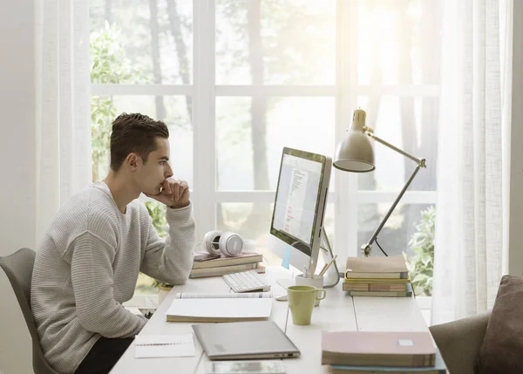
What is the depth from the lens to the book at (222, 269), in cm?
252.5
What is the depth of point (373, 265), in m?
2.234
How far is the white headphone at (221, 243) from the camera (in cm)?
259.8
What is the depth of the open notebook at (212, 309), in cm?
198.1
